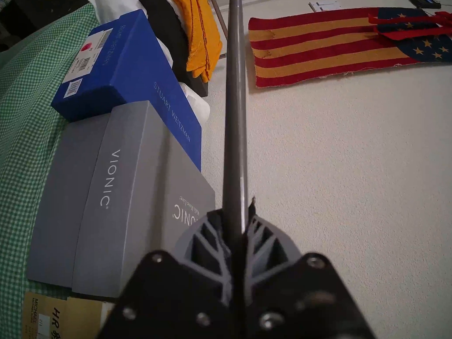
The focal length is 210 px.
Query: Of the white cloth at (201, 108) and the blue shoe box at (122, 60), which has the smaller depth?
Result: the blue shoe box
